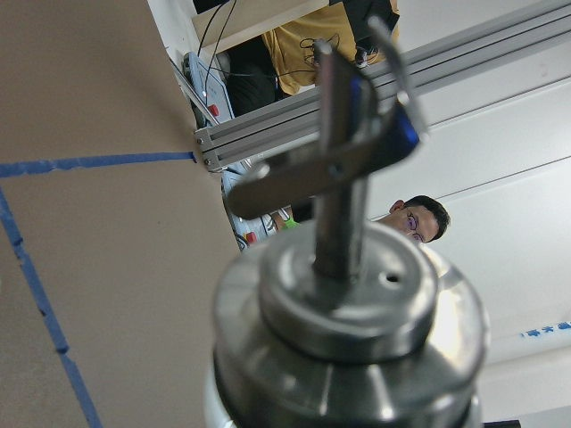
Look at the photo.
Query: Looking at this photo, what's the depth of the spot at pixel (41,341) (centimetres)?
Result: 26
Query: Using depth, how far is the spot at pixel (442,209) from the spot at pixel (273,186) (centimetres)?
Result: 156
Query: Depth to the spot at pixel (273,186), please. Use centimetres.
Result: 14
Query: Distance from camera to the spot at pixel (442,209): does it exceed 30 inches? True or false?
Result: true
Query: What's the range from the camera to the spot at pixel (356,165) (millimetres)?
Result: 125
